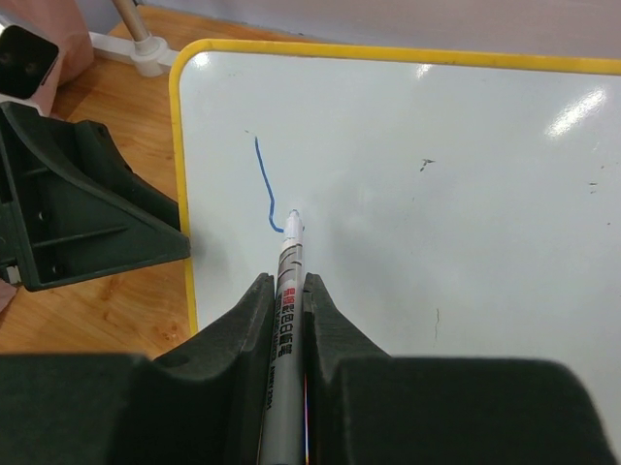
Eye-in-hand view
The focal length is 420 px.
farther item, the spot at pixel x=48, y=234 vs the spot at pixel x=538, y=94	the spot at pixel x=48, y=234
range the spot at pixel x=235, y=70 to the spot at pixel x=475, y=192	0.132 metres
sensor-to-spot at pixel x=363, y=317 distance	0.240 metres
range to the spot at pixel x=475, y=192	0.198 metres
